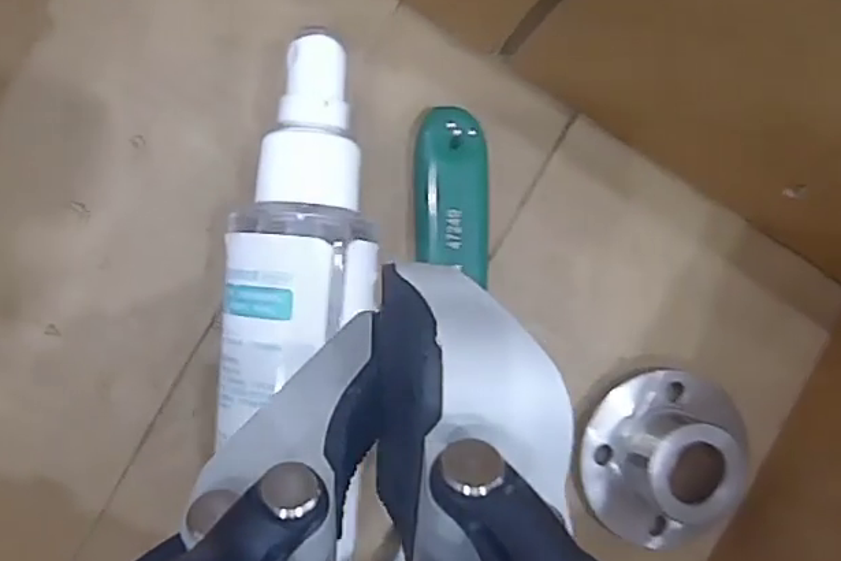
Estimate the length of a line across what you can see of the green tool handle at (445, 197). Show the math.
True size ≈ 2.2 cm
Endpoints: (413, 197), (488, 197)
Size in the image = 488 - 413 = 75 px
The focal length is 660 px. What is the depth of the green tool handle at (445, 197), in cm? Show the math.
Depth = focal length × true size / size in the image = 660 × 2.2 / 75 = 19.4 cm
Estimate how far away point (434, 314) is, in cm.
10.3
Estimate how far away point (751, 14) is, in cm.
13.2
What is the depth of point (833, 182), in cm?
16.5
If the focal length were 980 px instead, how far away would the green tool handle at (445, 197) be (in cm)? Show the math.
Depth = focal length × true size / size in the image = 980 × 2.2 / 75 = 28.7 cm
